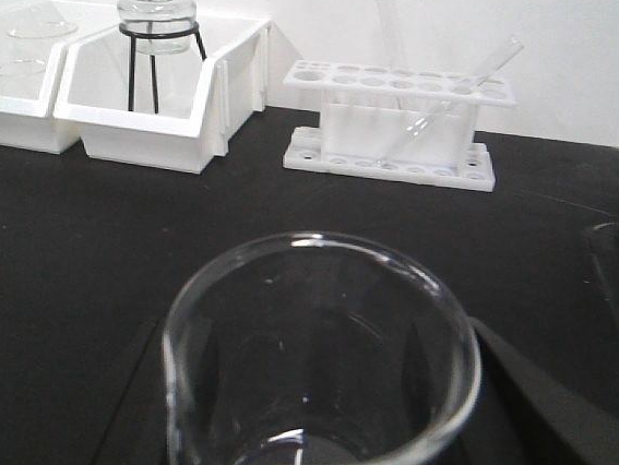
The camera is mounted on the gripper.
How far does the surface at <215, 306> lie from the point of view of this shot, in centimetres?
11.5 centimetres
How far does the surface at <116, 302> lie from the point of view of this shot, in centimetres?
39.9 centimetres
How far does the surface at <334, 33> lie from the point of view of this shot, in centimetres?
65.6 centimetres
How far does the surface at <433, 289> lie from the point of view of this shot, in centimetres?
11.1 centimetres
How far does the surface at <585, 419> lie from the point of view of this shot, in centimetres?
7.9 centimetres
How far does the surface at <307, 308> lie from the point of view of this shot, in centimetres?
13.0 centimetres
